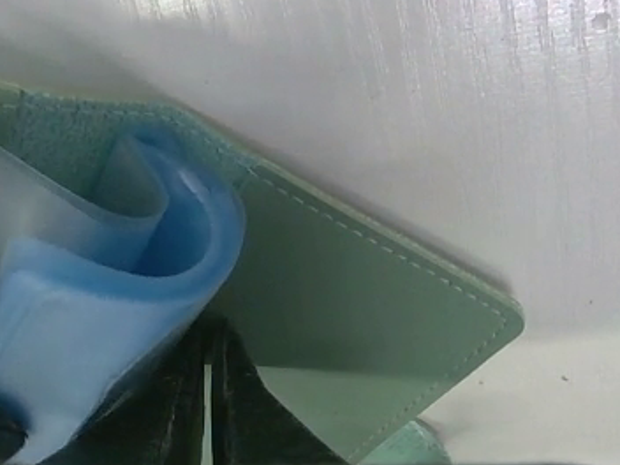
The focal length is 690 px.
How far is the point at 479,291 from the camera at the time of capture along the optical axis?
0.433ft

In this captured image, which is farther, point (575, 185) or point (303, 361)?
point (303, 361)

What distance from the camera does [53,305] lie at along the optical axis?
9.3cm

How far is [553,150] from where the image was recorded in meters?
0.117

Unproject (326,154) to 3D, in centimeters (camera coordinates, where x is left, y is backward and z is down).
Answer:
(-0.3, -12.0, -1.3)

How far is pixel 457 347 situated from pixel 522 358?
1.5 cm

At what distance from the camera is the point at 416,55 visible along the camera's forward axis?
0.109 m

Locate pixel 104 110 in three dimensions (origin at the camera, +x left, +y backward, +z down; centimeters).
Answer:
(3.4, -11.1, -2.0)

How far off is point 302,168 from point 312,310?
30mm

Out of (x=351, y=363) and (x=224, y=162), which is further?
(x=351, y=363)

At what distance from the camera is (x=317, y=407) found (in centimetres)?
15.1

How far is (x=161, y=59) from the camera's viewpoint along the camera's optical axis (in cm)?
11.2

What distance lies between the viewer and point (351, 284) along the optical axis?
132mm

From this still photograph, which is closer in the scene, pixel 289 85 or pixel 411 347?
pixel 289 85

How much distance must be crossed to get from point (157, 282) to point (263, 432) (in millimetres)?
26

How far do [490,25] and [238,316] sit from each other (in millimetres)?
70

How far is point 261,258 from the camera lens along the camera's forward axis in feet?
0.425

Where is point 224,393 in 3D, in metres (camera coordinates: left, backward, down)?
(0.013, -0.104, 0.025)

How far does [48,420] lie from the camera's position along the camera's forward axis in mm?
110

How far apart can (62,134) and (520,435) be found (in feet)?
0.385

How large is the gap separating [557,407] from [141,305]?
3.89 inches
